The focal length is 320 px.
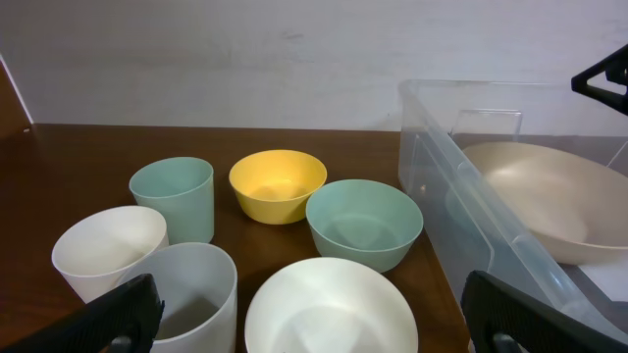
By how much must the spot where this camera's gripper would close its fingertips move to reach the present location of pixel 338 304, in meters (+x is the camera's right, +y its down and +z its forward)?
(0.020, 0.076, 0.179)

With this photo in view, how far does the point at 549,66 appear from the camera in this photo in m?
0.556

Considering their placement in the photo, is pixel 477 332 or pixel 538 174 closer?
pixel 477 332

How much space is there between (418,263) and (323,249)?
0.347ft

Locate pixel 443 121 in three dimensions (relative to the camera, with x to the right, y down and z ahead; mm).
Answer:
(182, -80, 453)

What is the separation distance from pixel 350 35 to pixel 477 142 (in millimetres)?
270

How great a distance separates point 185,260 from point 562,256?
34.1 cm

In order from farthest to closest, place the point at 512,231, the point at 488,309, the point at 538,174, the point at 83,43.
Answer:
1. the point at 83,43
2. the point at 538,174
3. the point at 512,231
4. the point at 488,309

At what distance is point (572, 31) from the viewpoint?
1.732ft

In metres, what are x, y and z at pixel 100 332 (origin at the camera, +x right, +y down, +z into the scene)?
(-0.047, 0.034, 0.069)

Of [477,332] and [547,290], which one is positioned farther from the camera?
[547,290]

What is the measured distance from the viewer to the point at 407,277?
1.047 feet

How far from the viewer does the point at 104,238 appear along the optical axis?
0.280m

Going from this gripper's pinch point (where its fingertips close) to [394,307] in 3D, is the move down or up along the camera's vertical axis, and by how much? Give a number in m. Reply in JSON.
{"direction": "down", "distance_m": 0.066}

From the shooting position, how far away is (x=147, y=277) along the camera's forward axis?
90 mm

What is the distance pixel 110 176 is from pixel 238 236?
0.254m

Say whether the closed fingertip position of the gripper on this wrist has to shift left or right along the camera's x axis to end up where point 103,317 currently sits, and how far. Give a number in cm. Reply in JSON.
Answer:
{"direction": "left", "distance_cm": 4.6}

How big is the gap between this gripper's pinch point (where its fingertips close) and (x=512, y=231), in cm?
16.3

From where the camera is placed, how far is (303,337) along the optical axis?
25.7 cm

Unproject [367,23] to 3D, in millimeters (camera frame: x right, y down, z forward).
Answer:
(87, -257, 528)

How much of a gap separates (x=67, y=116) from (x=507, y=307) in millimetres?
784

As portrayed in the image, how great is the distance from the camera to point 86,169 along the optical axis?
0.487 m

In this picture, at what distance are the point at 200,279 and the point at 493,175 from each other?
39.6cm

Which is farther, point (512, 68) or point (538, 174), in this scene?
point (512, 68)

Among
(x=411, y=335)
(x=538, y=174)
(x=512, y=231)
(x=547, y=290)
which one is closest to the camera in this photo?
(x=547, y=290)

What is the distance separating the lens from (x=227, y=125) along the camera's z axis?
2.057 ft

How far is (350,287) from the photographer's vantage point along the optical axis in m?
0.269
